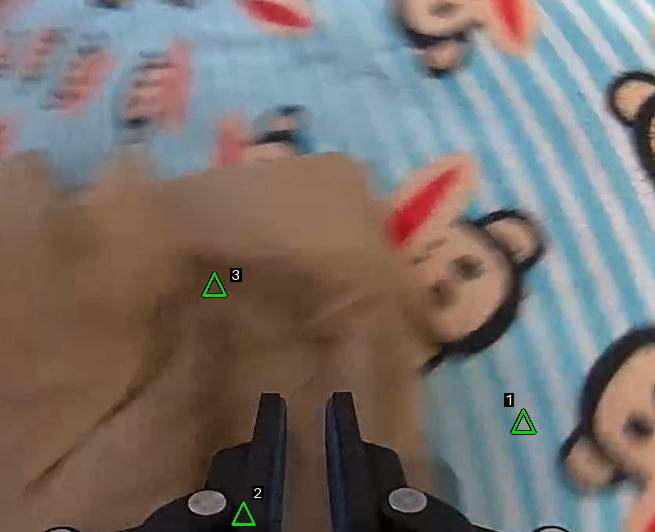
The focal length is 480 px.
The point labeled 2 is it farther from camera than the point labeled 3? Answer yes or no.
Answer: no
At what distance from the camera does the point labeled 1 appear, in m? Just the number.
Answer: 0.162
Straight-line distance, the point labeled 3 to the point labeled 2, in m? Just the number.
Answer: 0.117
